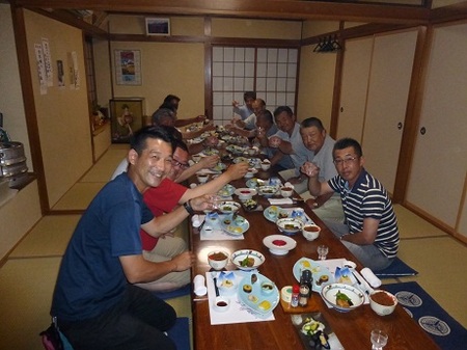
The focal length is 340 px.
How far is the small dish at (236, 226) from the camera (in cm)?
225.0
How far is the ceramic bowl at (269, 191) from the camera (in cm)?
287.2
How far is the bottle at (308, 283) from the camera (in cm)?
155.9
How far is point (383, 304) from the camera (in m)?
1.44
